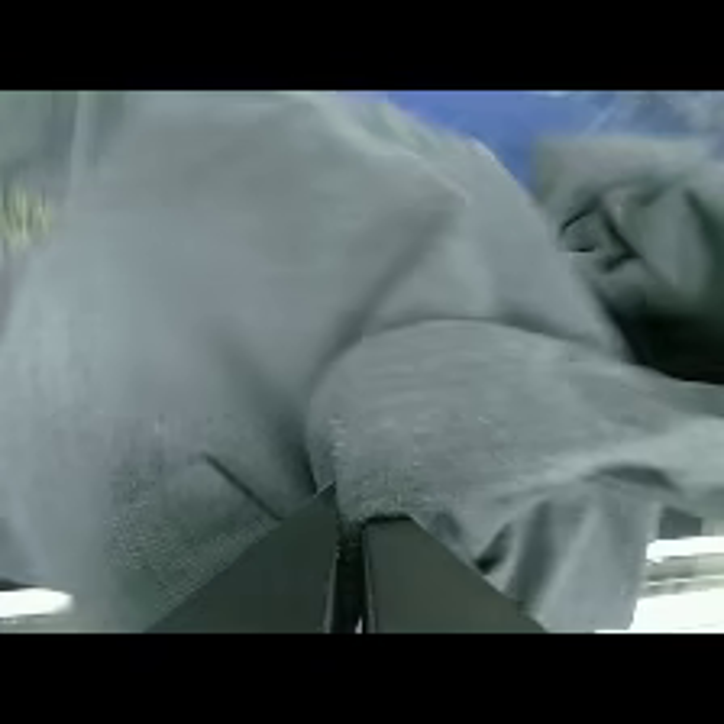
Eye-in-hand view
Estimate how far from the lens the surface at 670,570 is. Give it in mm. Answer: From the lens, the surface at 670,570 is about 587 millimetres away.
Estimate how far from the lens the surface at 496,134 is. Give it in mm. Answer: From the lens, the surface at 496,134 is about 456 millimetres away.
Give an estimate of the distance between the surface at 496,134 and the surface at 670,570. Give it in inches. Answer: Measured point to point, the surface at 496,134 and the surface at 670,570 are 14.0 inches apart.
